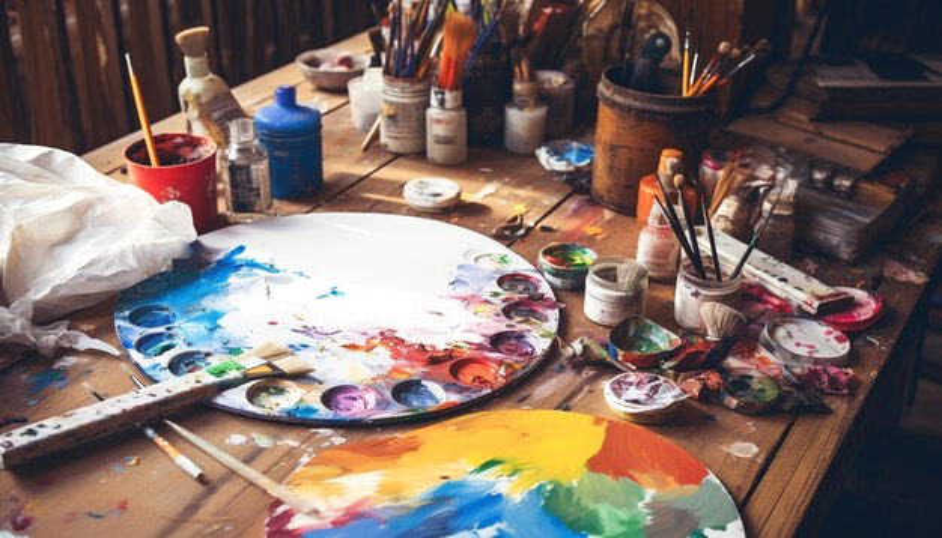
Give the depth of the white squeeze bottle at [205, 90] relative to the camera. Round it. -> Approx. 1.6m
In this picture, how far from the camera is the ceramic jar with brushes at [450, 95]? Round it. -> Approx. 1.7m
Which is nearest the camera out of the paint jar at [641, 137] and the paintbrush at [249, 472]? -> The paintbrush
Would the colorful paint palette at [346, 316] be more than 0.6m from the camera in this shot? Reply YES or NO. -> YES
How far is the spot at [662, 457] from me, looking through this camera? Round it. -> Approx. 1.2m
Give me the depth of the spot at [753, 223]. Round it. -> Approx. 1.5m
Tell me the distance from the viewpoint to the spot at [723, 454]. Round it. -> Approx. 1.3m
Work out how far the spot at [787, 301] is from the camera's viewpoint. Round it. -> Approx. 1.4m
